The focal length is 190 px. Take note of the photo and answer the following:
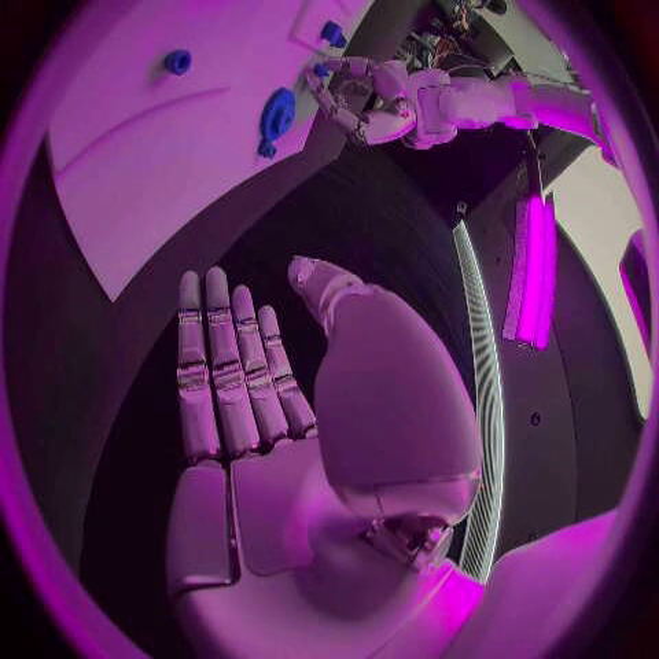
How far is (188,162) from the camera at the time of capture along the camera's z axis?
112 millimetres

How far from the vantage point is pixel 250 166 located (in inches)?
8.18

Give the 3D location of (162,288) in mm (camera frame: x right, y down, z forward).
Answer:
(-204, -38, 176)

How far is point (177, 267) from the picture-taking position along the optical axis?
19.0 centimetres

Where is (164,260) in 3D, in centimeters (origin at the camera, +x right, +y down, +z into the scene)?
(-18.5, -6.1, 15.8)

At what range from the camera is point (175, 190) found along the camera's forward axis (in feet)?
0.377

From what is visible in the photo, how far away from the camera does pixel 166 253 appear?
158 mm

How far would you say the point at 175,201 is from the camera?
0.123 m

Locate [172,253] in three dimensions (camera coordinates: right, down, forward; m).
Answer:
(-0.182, -0.070, 0.168)

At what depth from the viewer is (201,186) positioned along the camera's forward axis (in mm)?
146

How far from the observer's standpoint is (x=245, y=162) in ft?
0.628

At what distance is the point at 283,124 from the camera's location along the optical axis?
7.03 inches
